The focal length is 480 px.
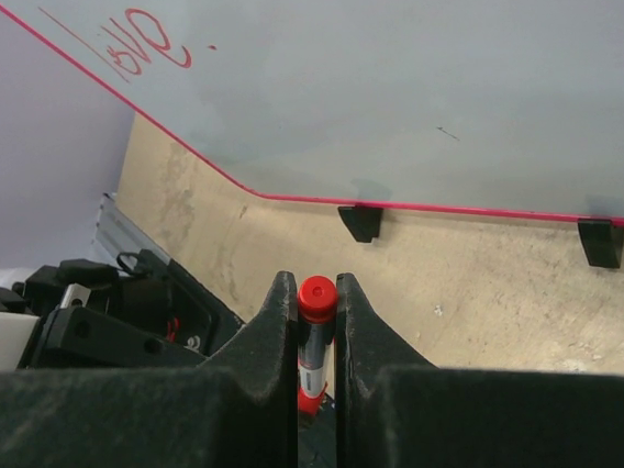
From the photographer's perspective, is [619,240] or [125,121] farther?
[125,121]

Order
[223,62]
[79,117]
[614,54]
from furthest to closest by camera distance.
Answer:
[79,117] > [223,62] > [614,54]

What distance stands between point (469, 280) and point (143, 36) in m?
0.221

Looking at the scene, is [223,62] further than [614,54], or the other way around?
[223,62]

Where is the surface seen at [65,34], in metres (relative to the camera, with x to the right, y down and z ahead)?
(-0.145, -0.117, 0.280)

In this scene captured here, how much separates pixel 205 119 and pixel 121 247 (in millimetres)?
430

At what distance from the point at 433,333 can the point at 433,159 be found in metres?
0.117

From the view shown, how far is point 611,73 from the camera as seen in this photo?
135 mm

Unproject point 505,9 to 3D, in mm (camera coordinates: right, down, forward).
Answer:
(54, -63, 131)

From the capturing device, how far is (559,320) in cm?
23.6

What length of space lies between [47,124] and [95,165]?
84mm

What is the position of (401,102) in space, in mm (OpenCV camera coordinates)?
(37, -54, 195)

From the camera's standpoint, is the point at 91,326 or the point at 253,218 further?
the point at 253,218

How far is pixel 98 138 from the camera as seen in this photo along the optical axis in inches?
27.84

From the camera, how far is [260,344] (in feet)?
0.294

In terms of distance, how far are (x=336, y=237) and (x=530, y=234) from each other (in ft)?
0.481

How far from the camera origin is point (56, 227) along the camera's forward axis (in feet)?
2.345

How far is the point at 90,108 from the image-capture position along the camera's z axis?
0.687m

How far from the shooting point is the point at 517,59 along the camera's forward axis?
0.479ft

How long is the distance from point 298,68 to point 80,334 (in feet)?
0.502

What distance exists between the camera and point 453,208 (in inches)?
10.33

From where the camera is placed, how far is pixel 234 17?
0.192m

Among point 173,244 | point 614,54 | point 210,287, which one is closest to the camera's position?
point 614,54
